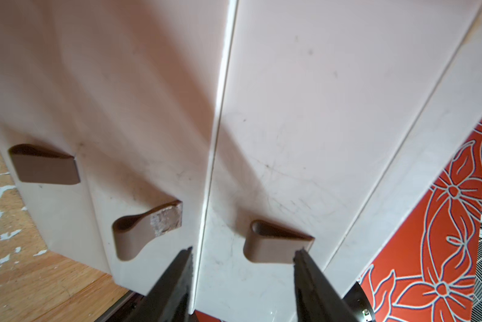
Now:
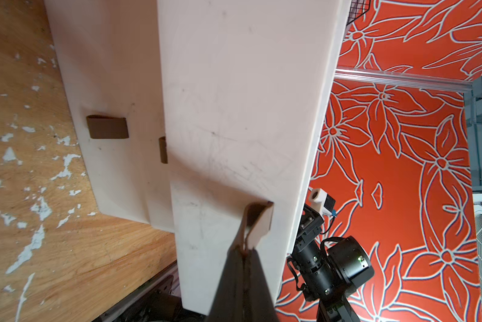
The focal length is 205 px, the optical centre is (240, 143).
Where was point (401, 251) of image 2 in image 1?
[396, 278]
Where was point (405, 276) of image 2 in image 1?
[395, 303]
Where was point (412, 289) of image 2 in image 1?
[400, 317]
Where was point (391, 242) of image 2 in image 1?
[386, 267]
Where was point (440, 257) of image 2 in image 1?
[434, 289]
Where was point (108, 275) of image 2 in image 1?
[65, 312]
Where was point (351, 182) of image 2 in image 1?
hidden
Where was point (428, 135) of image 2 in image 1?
hidden
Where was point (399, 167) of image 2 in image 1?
hidden
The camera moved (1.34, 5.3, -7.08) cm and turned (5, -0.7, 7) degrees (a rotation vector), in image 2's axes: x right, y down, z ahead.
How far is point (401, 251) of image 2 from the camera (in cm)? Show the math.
Match in image 1: (396, 278)
Lens distortion: small, but non-square pixels can throw off triangulation
Estimated depth: about 67.7 cm
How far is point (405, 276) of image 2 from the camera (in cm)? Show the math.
Match in image 1: (395, 303)
Lens distortion: small, but non-square pixels can throw off triangulation
Estimated depth: about 66.0 cm
